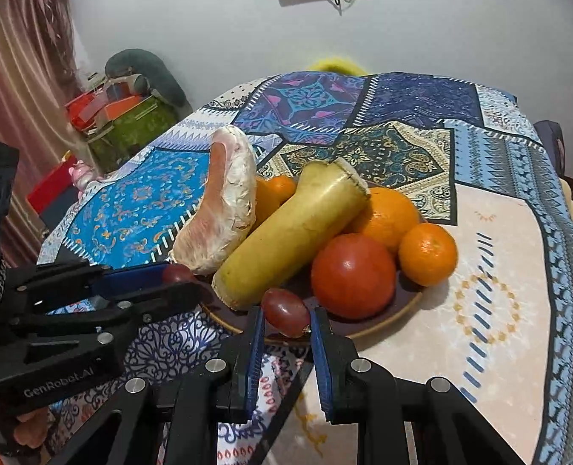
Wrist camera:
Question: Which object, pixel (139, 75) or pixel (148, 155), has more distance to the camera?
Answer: pixel (139, 75)

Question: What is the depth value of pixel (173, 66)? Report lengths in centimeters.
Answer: 123.8

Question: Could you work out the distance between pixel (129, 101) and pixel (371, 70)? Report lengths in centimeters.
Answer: 128.1

